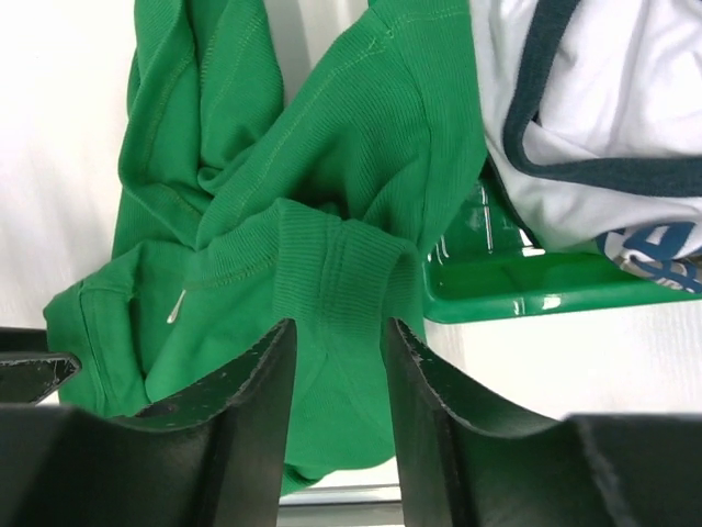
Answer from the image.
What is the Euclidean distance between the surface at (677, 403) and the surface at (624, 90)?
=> 0.181m
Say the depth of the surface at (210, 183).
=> 0.230m
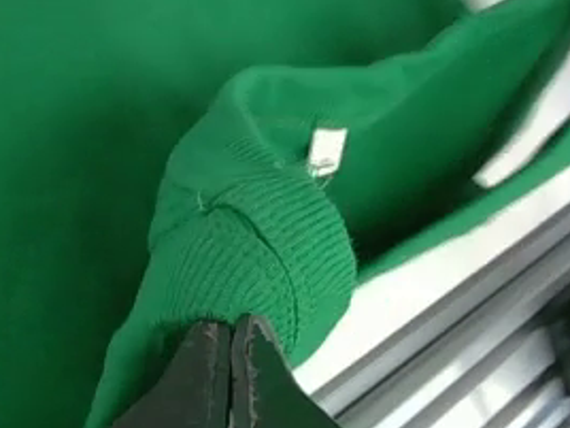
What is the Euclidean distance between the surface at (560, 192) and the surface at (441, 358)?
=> 0.139m
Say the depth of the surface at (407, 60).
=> 0.269m
